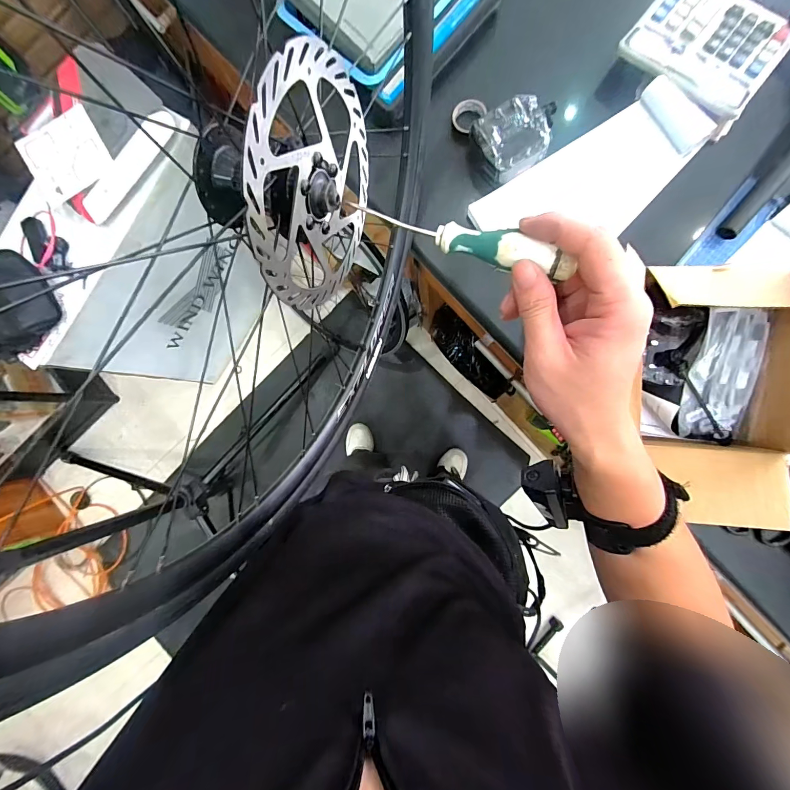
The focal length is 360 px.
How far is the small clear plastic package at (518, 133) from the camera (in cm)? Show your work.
Edge pixels: (477, 150), (555, 105)
Physical size ≈ 13.0 cm
Size in the image = √((555 - 477)² + (150 - 105)²) = 90 px
Distance = focal length × physical size / size in the image = 360 × 13.0 / 90 = 52.0 cm
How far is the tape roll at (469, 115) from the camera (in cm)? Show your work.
Edge pixels: (480, 100), (454, 130)
Physical size ≈ 6.0 cm
Size in the image = √((480 - 454)² + (130 - 100)²) = 40 px
Distance = focal length × physical size / size in the image = 360 × 6.0 / 40 = 54.0 cm
